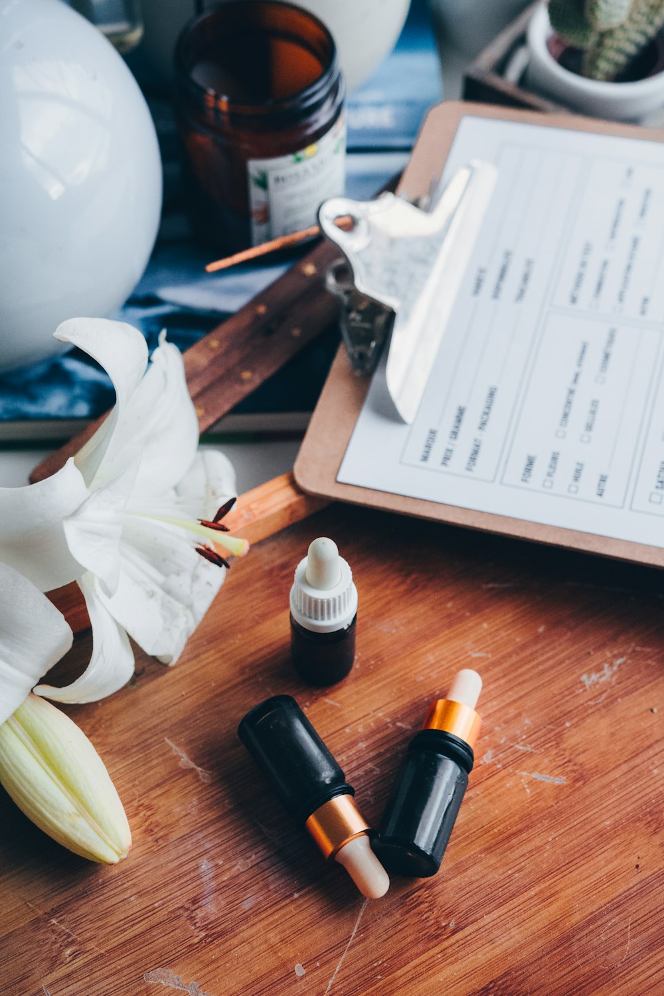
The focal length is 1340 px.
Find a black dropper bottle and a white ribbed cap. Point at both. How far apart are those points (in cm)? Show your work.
Black dropper bottle: at (312, 787), depth ≈ 43.2 cm
White ribbed cap: at (324, 589), depth ≈ 43.1 cm
Gap in the image plane ≈ 6.4 cm
Depth gap = 43.2 - 43.1 = 0.1 cm
Total distance = sqrt(gap in the image plane^2 + depth gap^2) = sqrt(6.4^2 + 0.1^2) = 6.4 cm
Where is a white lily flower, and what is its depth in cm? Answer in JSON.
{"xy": [143, 513], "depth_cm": 45.6}
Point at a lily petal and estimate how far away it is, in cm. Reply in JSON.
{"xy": [119, 370], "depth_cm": 41.7}
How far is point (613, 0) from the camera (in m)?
0.525
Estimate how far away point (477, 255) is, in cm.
54.5
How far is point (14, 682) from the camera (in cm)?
41.6
